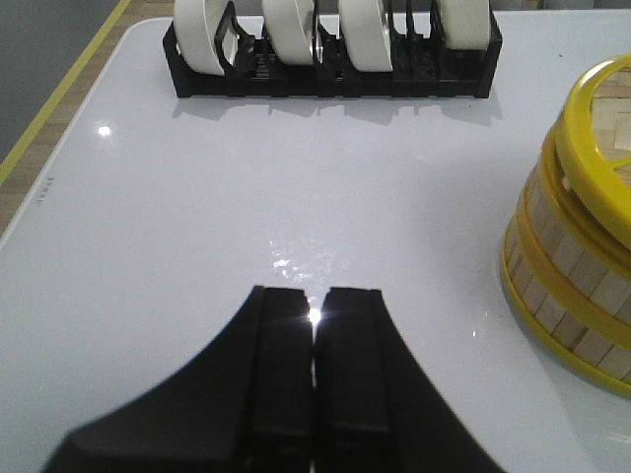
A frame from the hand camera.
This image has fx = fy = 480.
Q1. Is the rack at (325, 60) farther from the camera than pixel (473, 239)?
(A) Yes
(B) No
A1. A

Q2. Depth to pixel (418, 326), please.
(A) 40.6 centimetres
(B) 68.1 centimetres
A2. A

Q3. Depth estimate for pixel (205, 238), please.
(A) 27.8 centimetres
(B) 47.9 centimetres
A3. B

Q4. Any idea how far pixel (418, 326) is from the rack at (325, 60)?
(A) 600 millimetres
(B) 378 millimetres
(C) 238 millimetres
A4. B

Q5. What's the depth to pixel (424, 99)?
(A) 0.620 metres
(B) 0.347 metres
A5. A

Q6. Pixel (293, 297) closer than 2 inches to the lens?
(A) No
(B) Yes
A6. A

